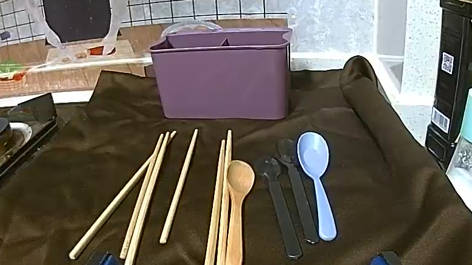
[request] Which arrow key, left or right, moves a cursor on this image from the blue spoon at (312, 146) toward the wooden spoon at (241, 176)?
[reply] left
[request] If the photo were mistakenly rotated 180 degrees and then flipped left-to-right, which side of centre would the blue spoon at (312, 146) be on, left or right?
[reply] right
